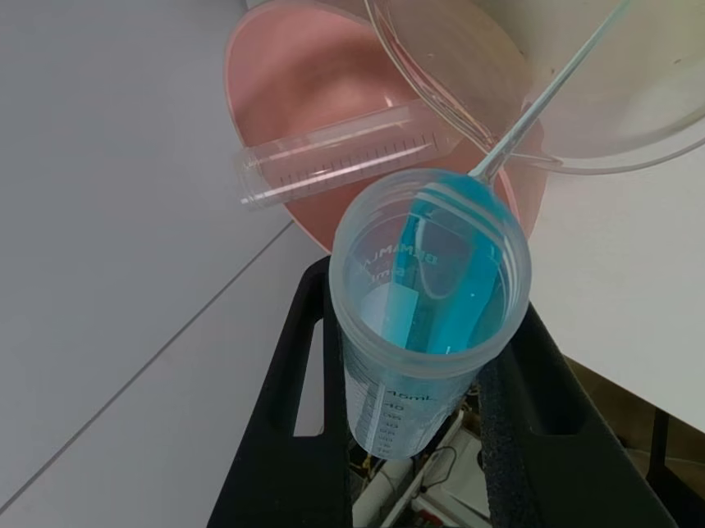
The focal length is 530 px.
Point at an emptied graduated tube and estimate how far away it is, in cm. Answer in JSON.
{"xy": [295, 166], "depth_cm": 25.2}
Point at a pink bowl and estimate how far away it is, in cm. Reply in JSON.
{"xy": [313, 76], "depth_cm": 25.9}
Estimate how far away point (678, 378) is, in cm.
30.9
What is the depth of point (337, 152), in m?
0.250
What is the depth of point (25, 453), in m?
0.334
